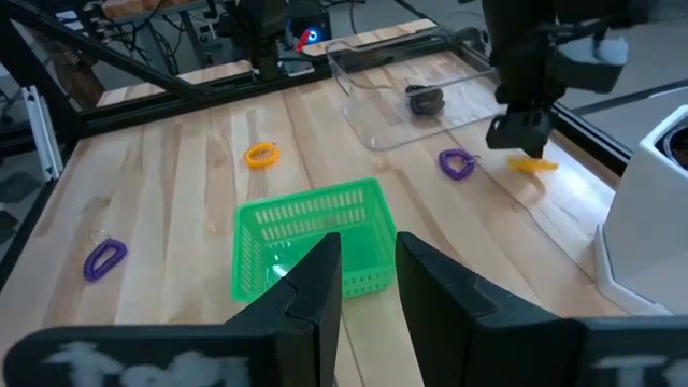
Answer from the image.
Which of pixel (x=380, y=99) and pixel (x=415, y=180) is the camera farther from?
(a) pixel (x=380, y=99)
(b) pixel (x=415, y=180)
a
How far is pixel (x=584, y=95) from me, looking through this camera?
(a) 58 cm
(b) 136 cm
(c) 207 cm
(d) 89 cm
c
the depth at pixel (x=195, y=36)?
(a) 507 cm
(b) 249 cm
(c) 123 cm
b
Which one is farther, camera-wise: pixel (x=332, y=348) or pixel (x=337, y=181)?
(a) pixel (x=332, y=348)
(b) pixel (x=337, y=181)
b
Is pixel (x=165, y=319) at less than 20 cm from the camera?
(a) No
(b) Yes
a
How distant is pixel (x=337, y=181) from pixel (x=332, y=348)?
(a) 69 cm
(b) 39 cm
b
